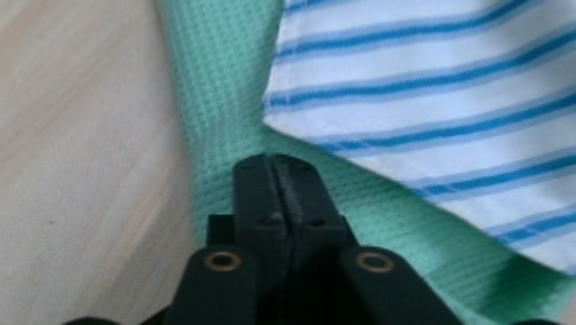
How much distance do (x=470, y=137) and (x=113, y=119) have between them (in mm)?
98

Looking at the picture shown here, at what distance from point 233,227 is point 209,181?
16 millimetres

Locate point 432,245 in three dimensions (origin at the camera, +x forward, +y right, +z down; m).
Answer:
(0.102, 0.032, 0.019)

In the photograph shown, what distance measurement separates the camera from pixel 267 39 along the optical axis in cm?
10.5

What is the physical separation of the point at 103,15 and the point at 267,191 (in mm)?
91

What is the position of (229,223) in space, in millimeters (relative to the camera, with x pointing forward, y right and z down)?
(86, -12, 12)

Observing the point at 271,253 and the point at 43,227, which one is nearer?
the point at 271,253

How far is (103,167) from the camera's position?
0.118m

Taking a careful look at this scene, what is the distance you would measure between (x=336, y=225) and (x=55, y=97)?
94 millimetres

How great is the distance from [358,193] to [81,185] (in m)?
0.075

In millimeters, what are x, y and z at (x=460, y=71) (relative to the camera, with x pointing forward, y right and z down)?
(125, 46, -25)

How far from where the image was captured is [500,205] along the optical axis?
106 mm

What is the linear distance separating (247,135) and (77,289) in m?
0.061

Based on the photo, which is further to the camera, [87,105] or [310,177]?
[87,105]

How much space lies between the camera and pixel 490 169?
0.112m

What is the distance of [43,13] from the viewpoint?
0.427 ft

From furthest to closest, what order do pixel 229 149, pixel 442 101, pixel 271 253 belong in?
pixel 442 101 > pixel 229 149 > pixel 271 253

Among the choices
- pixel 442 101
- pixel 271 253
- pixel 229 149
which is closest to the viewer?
pixel 271 253

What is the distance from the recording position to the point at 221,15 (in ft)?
0.346

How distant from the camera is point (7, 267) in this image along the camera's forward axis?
4.13 inches

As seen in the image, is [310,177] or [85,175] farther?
[85,175]

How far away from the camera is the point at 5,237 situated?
0.107 meters

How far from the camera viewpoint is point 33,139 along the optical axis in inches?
4.59
